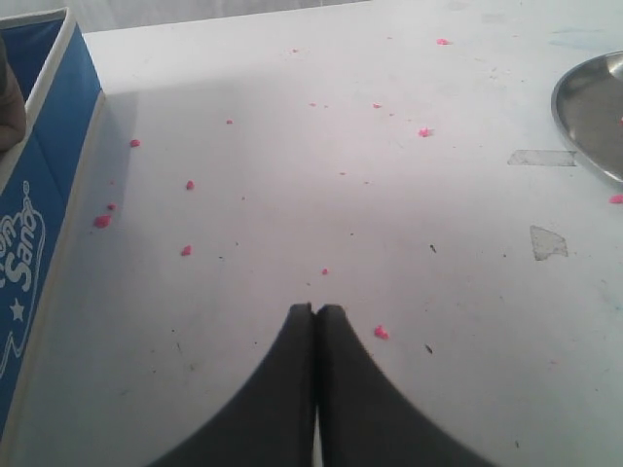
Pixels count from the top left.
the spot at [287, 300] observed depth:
11.4 in
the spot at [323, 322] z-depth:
4.1 in
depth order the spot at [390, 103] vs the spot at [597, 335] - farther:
the spot at [390, 103]
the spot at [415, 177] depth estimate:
14.5 in
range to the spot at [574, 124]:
15.7 in
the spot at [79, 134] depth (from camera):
16.2 in
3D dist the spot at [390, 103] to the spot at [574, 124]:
6.1 in
